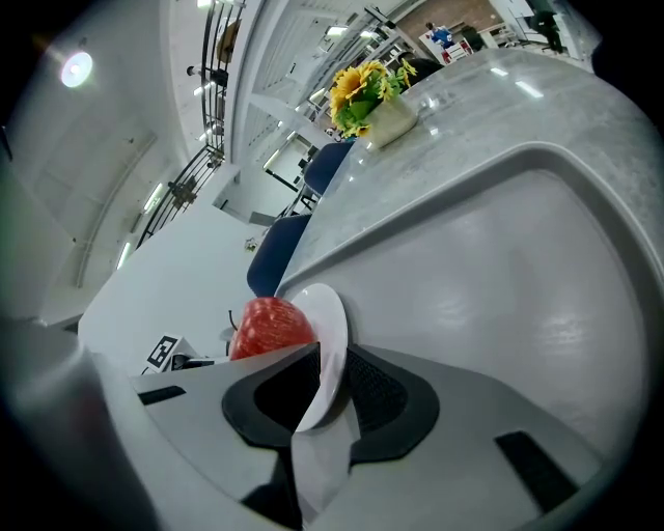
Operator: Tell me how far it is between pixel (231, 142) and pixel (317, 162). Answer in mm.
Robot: I'd say 3891 mm.
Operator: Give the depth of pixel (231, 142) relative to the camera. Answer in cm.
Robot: It's roughly 263.5 cm from the lens.
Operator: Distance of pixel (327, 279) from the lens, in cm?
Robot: 19.2 cm or so.
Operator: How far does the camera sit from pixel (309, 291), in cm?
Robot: Pixel (309, 291) sits about 19.0 cm away.
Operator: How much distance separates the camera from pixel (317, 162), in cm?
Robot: 61.6 cm.
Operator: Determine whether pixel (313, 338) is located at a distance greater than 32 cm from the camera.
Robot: no
